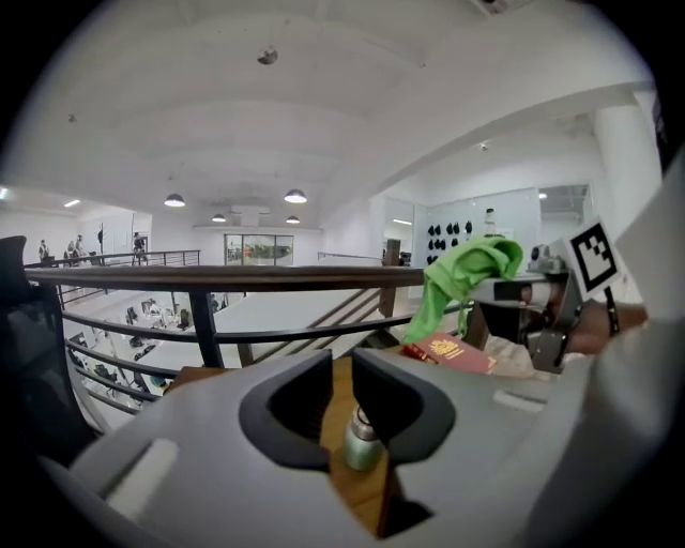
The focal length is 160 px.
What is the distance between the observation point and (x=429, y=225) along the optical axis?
12.043 ft

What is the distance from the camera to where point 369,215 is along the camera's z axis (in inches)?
121.22

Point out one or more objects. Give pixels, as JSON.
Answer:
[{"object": "container", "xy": [362, 439]}]

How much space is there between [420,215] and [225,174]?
5.182 m

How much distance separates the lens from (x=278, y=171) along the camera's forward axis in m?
3.683

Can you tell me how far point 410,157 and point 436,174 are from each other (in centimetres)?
223.2

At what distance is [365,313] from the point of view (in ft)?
7.436

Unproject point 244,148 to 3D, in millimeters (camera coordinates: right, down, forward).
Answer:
(-2140, -2639, 2593)

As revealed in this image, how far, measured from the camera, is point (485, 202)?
2292mm

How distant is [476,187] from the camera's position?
234.4cm

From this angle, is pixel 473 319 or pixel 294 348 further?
pixel 294 348

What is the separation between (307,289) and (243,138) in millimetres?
3767

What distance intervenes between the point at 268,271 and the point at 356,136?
3.533 m

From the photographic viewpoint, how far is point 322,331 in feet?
1.770

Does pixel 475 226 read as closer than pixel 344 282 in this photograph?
No

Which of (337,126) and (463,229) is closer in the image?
(337,126)

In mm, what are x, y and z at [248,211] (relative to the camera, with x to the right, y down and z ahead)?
(-3300, -2079, 4859)

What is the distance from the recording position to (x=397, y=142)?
1.751 m
